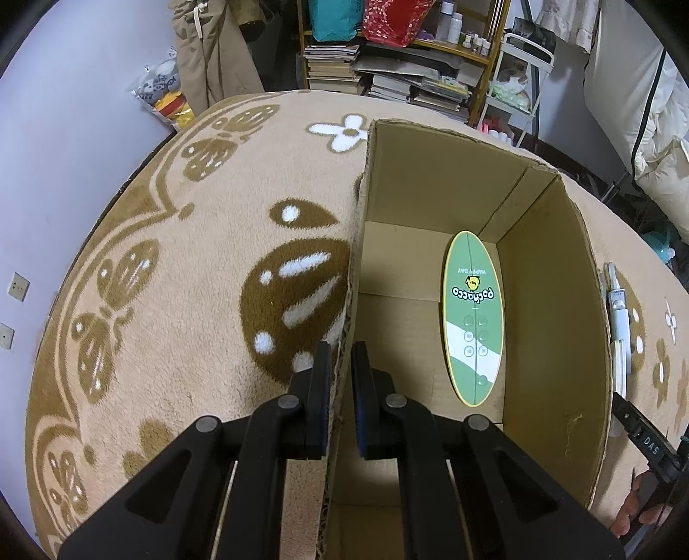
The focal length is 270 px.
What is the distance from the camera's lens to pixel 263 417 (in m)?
0.070

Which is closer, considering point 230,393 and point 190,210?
point 230,393

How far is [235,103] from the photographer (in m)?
0.384

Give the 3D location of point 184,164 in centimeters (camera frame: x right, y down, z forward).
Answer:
(-22.1, -16.6, 30.3)

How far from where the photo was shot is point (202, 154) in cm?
30.8

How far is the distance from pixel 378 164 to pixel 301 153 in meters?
0.155

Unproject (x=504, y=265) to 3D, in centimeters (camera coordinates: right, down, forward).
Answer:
(14.8, -1.5, 20.8)

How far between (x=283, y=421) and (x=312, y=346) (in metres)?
0.121

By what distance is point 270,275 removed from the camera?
0.216m

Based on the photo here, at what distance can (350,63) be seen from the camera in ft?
2.373

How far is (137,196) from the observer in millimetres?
285

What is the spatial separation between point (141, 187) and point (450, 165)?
396mm

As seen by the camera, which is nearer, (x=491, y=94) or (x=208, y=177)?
(x=208, y=177)

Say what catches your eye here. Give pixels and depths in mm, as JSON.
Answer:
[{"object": "green oval board", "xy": [473, 318], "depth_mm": 188}, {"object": "cluttered shelf", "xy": [387, 64], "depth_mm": 733}, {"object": "open cardboard box", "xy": [547, 310], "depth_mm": 144}]

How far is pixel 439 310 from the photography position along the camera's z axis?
0.658 feet

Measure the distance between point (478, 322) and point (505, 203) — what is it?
96 millimetres

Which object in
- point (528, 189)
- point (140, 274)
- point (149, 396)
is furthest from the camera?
point (140, 274)

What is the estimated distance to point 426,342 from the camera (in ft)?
0.628
